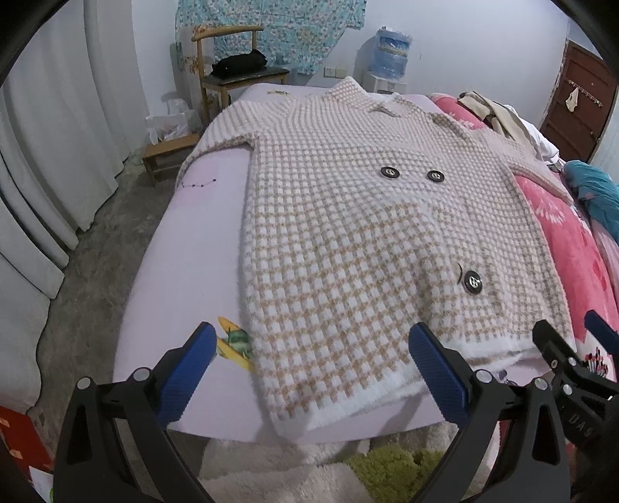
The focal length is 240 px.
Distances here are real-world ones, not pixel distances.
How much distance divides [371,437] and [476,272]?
0.633 ft

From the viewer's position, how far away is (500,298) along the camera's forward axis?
194mm

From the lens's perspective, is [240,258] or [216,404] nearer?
[216,404]

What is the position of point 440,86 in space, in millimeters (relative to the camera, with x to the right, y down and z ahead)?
(1076, -1418, 1326)

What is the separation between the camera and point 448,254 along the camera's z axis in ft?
0.71

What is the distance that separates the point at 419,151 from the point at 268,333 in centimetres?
34.8

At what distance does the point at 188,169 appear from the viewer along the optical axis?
30.5cm

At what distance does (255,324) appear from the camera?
18.4 cm

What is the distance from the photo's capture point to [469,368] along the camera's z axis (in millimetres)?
67

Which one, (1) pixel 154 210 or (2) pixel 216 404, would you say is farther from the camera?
(1) pixel 154 210

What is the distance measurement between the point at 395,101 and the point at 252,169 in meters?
0.44

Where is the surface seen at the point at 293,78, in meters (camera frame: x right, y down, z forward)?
(-0.111, -1.341, 1.378)

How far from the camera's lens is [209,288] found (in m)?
0.21

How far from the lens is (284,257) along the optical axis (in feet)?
0.72

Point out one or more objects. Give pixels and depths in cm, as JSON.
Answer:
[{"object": "checked cream-and-tan knitted cardigan", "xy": [348, 240], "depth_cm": 23.1}, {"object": "lilac sheet", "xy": [194, 248], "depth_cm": 23.0}]

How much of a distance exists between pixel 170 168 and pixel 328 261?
3.682ft

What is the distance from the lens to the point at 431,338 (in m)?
0.09

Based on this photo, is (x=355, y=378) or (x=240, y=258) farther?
(x=240, y=258)
